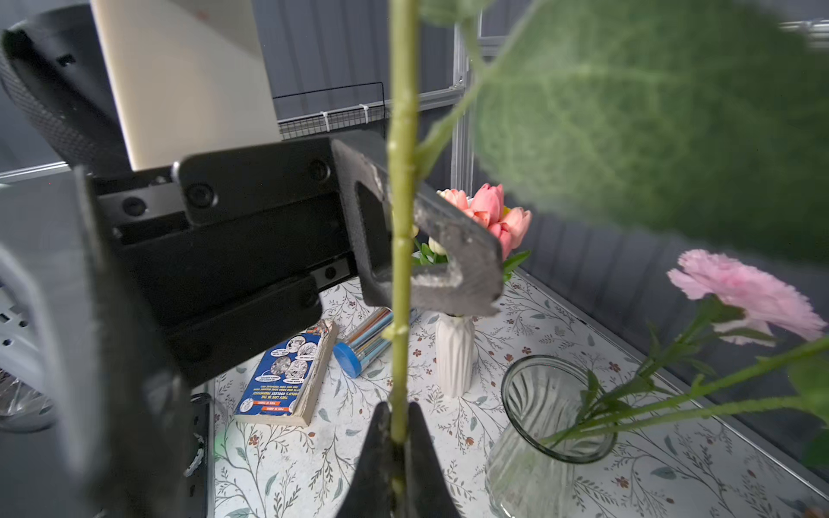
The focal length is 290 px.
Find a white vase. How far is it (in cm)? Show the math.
Pixel: (453, 328)
Opposite edges: (436, 356), (475, 353)
Size in pixels = sqrt((475 - 436)^2 + (356 - 353)^2) = 39 px
True size ≈ 6.0 cm
Distance = focal length * true size / size in pixels = 290 * 6.0 / 39 = 44.6 cm
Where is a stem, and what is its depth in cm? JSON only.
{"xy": [747, 405], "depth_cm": 17.5}
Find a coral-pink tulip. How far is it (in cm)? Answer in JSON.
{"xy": [519, 218], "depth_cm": 31.7}
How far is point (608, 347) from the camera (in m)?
0.553
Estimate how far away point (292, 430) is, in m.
0.487
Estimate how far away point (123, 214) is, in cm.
7.9
